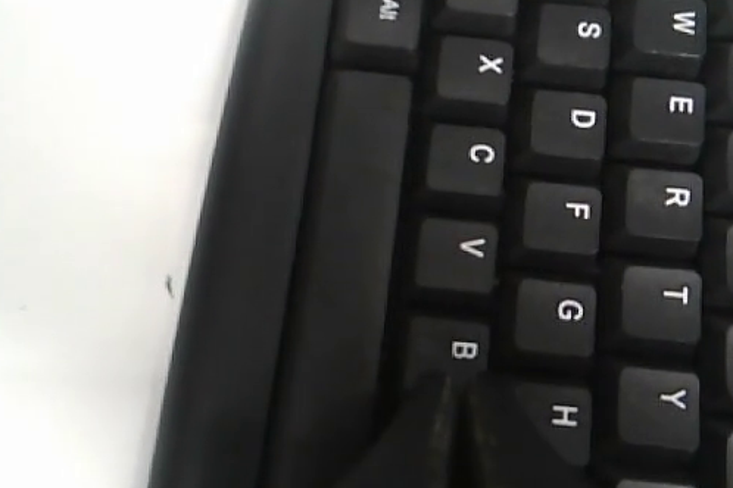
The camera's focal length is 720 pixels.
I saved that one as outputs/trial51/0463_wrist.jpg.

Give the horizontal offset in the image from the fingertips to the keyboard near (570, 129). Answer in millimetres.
right 22
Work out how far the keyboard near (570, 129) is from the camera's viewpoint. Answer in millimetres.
142
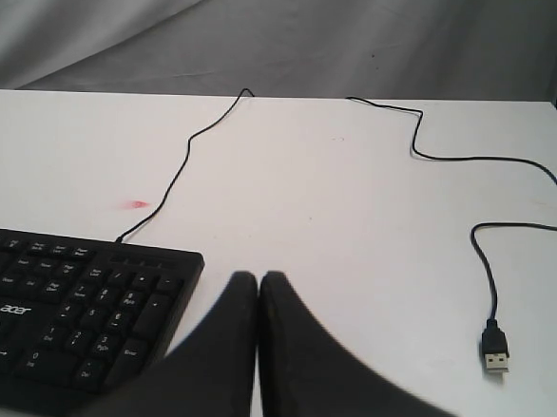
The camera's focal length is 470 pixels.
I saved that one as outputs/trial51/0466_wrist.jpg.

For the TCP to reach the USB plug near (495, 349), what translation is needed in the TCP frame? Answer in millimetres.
right 158; down 126; forward 151
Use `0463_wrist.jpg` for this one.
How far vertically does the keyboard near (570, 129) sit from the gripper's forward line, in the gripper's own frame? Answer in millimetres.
up 48
